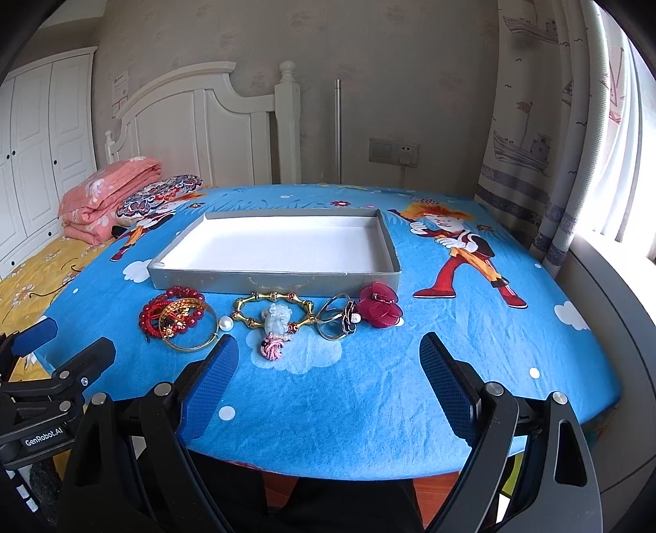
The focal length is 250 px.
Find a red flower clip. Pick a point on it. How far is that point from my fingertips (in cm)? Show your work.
Where the fingertips would meet: pixel (332, 340), depth ~ 12.9 cm
Red flower clip: pixel (376, 306), depth ~ 22.1 cm
Forward = object depth - fingertip depth = 22.1 - 12.9 = 9.2 cm
Right of the fingertips ~ 4.1 cm
Down from the fingertips ~ -0.5 cm
Distance = sqrt(forward**2 + right**2 + down**2) = sqrt(9.2**2 + 4.1**2 + (-0.5)**2) = 10.1 cm
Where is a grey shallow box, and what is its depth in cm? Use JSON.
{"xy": [306, 252], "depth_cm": 33.2}
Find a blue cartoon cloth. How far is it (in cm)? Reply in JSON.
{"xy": [351, 408], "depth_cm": 16.2}
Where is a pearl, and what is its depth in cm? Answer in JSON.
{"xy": [226, 322], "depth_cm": 21.8}
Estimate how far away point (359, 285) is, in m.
0.251
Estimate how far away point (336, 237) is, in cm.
36.7
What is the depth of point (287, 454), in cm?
13.2
